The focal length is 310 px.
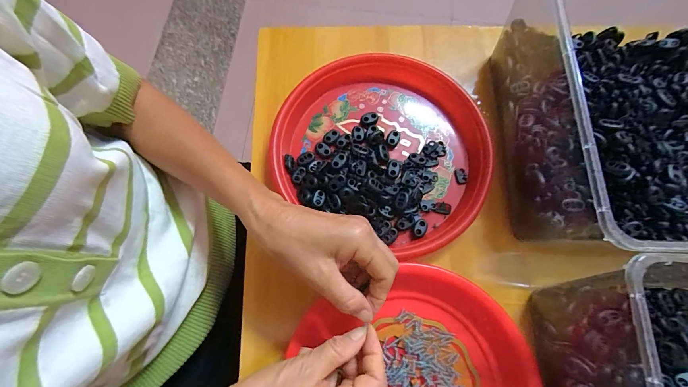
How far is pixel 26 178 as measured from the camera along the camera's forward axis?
160 millimetres

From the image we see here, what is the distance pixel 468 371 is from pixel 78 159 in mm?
358

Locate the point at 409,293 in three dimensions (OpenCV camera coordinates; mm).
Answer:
(67, 103, 320)

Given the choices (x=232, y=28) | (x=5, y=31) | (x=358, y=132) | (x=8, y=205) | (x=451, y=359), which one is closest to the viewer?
(x=8, y=205)

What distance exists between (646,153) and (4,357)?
1.700 feet

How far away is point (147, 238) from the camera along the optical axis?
11.52 inches

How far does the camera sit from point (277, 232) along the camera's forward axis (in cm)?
24.4

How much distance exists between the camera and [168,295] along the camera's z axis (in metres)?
0.278

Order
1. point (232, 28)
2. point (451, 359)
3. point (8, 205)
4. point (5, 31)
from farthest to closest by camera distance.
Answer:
point (232, 28) > point (451, 359) > point (5, 31) > point (8, 205)

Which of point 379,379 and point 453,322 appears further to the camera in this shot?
point 453,322

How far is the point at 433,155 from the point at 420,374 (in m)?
0.229

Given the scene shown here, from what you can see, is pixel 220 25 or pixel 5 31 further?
pixel 220 25

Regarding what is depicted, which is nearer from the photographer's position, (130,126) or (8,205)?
(8,205)

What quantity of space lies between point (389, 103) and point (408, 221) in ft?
0.499

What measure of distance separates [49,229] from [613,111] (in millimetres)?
481

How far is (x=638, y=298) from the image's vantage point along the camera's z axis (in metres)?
0.187

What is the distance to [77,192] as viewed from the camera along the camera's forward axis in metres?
0.187

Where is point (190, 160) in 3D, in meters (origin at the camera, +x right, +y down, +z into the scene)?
(-0.143, -0.031, 0.289)

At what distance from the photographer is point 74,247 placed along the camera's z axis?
198 mm

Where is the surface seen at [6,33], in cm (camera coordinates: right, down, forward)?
(-19.5, -9.2, 18.0)

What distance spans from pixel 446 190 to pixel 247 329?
0.259 metres

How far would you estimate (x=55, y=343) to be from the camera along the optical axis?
198mm

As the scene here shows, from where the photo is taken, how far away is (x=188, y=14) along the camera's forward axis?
1.070 m
